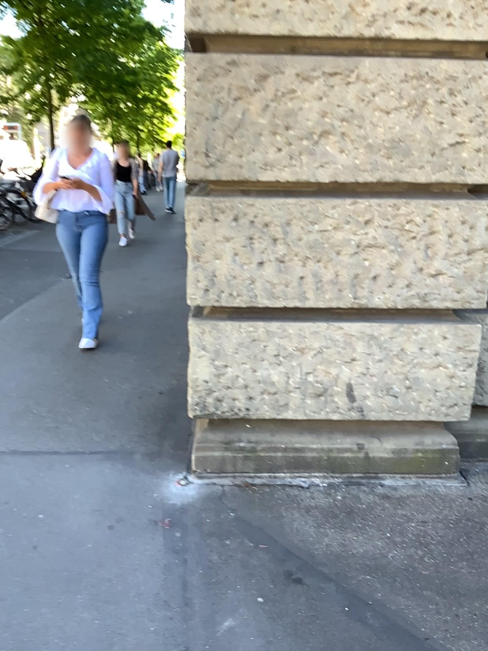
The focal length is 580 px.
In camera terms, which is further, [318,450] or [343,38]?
[318,450]

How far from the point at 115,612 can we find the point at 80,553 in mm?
336

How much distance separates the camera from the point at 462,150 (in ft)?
7.36

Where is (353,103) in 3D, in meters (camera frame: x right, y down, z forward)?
(0.41, -0.84, 2.19)

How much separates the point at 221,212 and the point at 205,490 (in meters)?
1.19

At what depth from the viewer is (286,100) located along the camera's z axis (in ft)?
7.17

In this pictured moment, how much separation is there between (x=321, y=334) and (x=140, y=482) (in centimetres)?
103

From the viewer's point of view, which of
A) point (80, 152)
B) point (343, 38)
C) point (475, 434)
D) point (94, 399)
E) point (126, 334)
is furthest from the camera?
point (126, 334)

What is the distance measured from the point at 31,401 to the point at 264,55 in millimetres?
2293

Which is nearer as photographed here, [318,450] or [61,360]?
[318,450]

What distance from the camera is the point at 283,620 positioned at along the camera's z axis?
181cm

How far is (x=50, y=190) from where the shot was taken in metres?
4.37

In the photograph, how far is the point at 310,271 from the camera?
2.38 m

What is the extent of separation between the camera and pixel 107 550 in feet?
6.94

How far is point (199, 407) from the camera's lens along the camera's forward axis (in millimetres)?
2517

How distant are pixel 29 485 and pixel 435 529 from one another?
5.61 ft

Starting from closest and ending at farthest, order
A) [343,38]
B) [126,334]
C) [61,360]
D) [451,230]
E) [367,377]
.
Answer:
1. [343,38]
2. [451,230]
3. [367,377]
4. [61,360]
5. [126,334]

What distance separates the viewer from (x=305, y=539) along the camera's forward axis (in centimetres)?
222

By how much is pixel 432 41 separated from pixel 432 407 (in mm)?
1471

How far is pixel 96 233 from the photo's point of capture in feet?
14.3

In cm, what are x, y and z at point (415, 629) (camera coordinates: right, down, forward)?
(54, 95, 180)

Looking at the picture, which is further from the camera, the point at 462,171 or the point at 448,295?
the point at 448,295

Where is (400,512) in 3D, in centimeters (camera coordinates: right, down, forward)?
(64, 77, 239)
